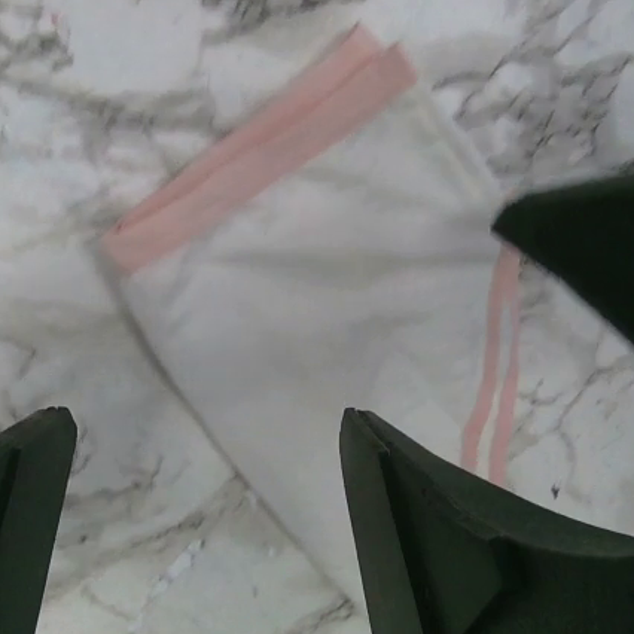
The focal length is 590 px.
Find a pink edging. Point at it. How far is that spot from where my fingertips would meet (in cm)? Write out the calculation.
Where the fingertips would meet: at (204, 423), depth ≈ 14.9 cm
Pink edging: at (340, 93), depth ≈ 23.7 cm
Forward = object depth − fingertip depth = 23.7 − 14.9 = 8.8 cm
Right of the fingertips ≈ 5.1 cm
Down from the fingertips ≈ -12.3 cm
Distance = √(forward² + right² + down²) = √(8.8² + 5.1² + (-12.3)²) = 16.0 cm
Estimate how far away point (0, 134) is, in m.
0.198
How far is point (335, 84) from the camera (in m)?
0.236
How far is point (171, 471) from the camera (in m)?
0.234
